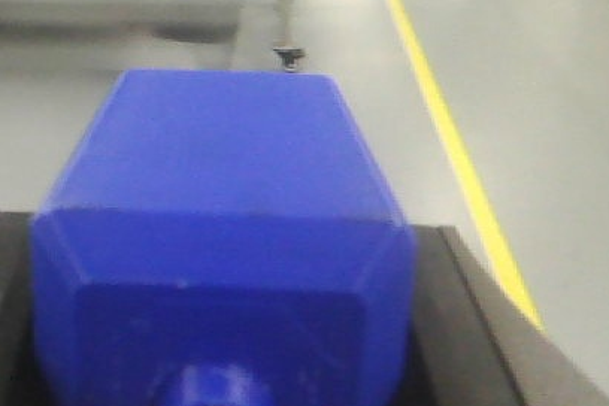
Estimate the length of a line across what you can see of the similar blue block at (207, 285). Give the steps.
Physical size ~ 4.2 cm
Edges: (33, 280), (411, 291)
Apparent size = sqrt((411 - 33)**2 + (291 - 280)**2) = 378 px
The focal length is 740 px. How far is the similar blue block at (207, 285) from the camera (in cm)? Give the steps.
Distance = focal length * physical size / apparent size = 740 * 4.2 / 378 = 8.2 cm
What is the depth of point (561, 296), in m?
1.613
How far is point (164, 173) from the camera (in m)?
0.091
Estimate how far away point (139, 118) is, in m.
0.107
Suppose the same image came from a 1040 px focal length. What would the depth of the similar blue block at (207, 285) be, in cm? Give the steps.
Distance = focal length * physical size / apparent size = 1040 * 4.2 / 378 = 11.6 cm
